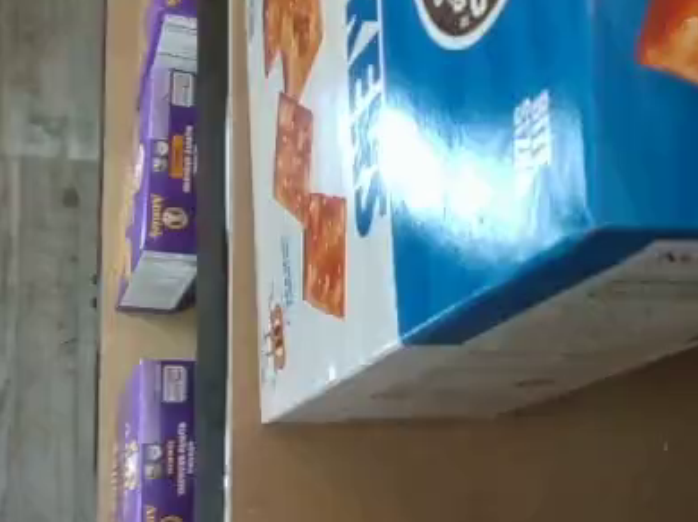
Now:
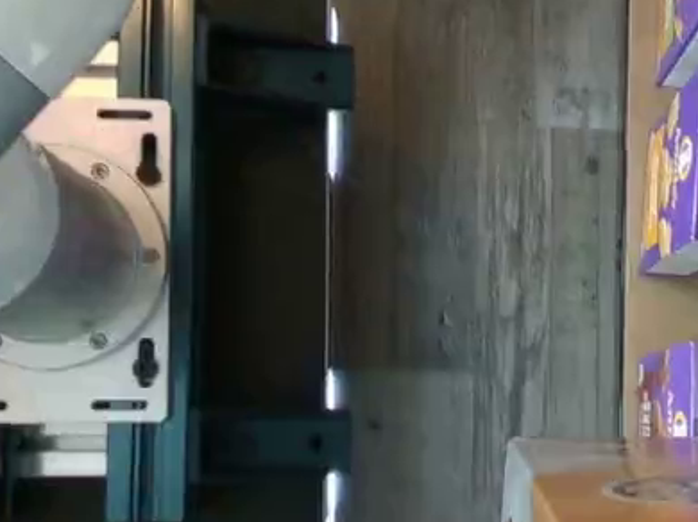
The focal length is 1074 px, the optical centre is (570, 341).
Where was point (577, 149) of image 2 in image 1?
[52, 178]
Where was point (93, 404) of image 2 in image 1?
out of view
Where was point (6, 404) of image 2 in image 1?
out of view
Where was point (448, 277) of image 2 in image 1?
out of view
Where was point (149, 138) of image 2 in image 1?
out of view
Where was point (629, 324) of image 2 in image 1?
[104, 364]
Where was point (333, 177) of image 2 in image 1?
out of view
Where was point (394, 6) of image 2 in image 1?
out of view
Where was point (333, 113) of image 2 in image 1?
out of view
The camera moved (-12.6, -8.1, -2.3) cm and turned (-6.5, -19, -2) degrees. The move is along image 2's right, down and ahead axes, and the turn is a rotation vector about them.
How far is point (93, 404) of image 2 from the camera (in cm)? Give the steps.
Match in image 1: out of view, so can't triangulate
Depth ≈ 62.1 cm
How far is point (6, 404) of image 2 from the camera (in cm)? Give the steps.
Match in image 1: out of view, so can't triangulate
Depth ≈ 61.2 cm
